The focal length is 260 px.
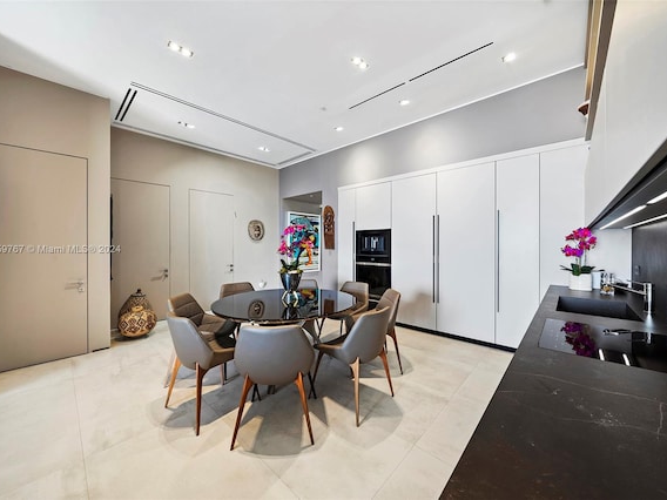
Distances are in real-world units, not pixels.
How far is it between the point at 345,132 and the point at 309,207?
2.81 metres

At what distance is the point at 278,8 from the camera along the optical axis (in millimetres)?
2125

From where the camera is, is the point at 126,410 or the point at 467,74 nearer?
the point at 126,410

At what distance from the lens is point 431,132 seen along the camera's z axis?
12.5 ft

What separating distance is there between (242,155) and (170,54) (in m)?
2.90

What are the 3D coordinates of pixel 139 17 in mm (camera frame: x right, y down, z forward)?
(-1593, -1926, 2263)

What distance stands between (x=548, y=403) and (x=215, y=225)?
559 cm

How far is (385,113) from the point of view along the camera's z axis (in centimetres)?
378

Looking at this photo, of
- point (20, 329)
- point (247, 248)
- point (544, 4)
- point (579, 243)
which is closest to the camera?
point (544, 4)

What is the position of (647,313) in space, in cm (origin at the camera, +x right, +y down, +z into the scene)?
(205, 42, 160)

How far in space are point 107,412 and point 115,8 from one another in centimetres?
323

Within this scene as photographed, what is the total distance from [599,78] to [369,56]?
1.97 m

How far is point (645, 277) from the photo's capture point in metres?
1.90

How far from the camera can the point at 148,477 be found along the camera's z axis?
159cm

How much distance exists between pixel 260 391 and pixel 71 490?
121 cm

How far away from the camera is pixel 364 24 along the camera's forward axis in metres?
2.25

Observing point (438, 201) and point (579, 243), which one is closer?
point (579, 243)

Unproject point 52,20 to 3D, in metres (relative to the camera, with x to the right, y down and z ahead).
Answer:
(-2.36, -1.94, 2.36)

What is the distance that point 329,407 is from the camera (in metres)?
2.16

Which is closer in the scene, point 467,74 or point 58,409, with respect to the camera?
point 58,409

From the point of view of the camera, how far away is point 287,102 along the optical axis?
355 cm

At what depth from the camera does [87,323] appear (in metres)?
3.46

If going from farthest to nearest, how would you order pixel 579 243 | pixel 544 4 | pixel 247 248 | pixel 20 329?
pixel 247 248 → pixel 20 329 → pixel 579 243 → pixel 544 4
